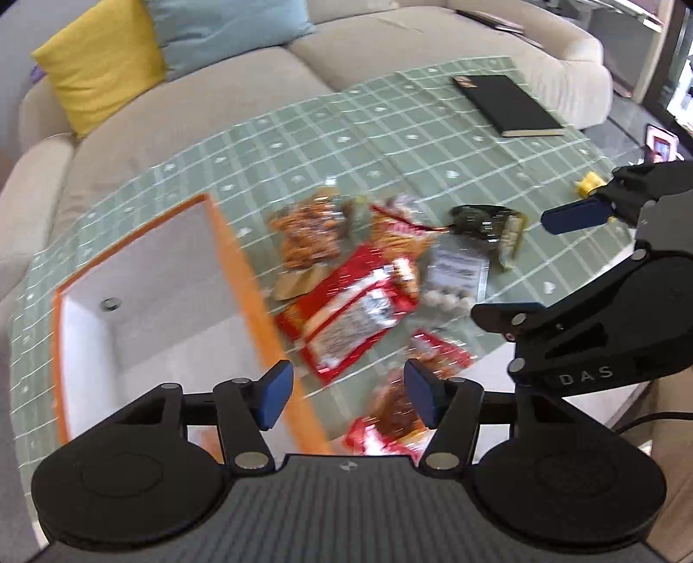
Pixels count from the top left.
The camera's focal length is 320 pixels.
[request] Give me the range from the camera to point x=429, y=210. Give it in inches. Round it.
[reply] 15 inches.
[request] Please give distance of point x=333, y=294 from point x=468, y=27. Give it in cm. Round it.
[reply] 94 centimeters.
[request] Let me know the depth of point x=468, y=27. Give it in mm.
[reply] 691 millimeters.
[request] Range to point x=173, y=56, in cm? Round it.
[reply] 64 centimeters.
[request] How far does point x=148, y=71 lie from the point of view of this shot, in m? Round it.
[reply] 0.66 meters.
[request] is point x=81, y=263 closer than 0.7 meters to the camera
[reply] Yes.
